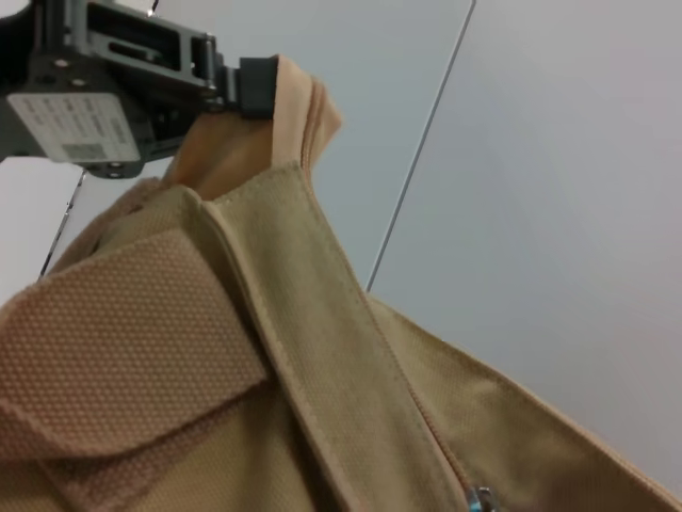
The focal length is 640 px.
[request] What's the distance between the surface at x=454, y=275 and the surface at x=474, y=214?
a: 4.7 cm
b: 8.1 cm
[reply] a
[request] Is the separation between the surface at x=474, y=214 and the camera under 20 cm?
a: No
b: Yes
[reply] a
[request] Estimate the camera's range to the surface at x=454, y=275.
a: 99.7 cm
b: 67.3 cm
c: 45.5 cm
[reply] c
[request] the depth at the surface at x=297, y=37?
a: 57.3 cm
b: 38.8 cm
[reply] a
[request] Need the closer of the surface at x=333, y=64 and the surface at x=585, y=304 to the camera.
a: the surface at x=333, y=64
b: the surface at x=585, y=304
[reply] b
